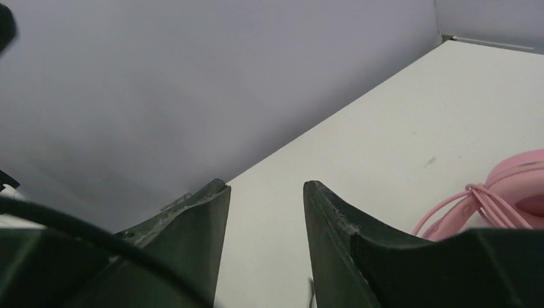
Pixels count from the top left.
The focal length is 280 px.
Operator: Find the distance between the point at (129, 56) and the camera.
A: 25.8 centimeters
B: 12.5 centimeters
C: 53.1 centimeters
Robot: C
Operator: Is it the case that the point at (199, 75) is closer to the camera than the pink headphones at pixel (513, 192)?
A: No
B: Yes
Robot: A
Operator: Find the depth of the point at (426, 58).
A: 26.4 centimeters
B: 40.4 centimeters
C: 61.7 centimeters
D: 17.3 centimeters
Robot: C
